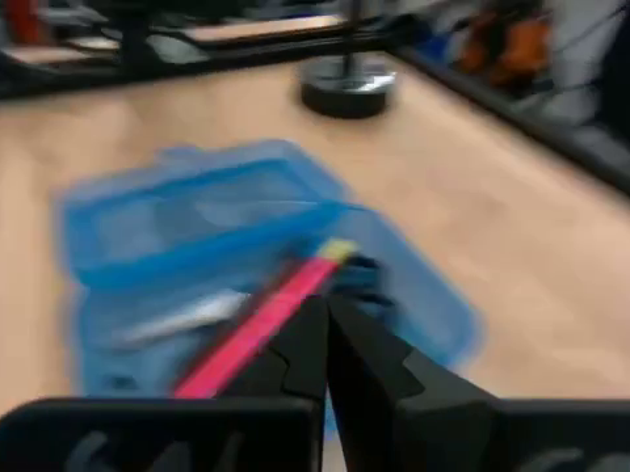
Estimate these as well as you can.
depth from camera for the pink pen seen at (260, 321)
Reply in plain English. It's 26.2cm away.
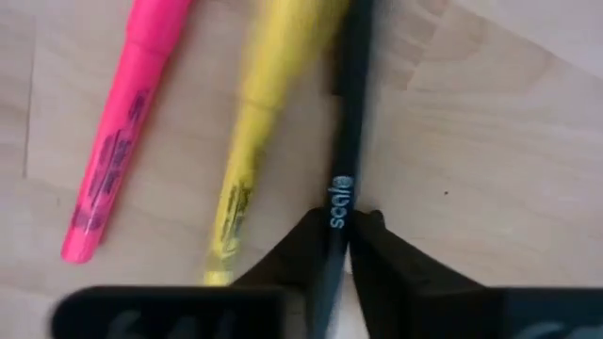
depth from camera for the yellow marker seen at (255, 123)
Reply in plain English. It's 8.5cm away.
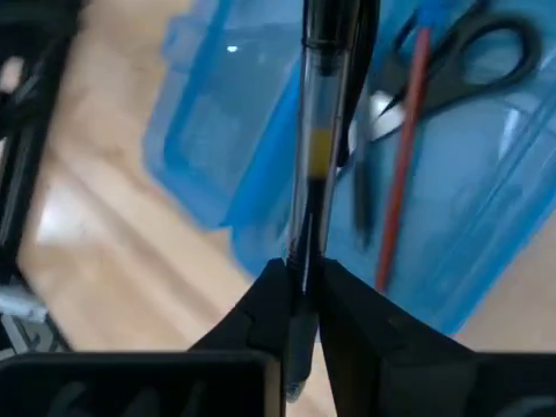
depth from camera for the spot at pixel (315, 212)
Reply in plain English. It's 8.6cm away.
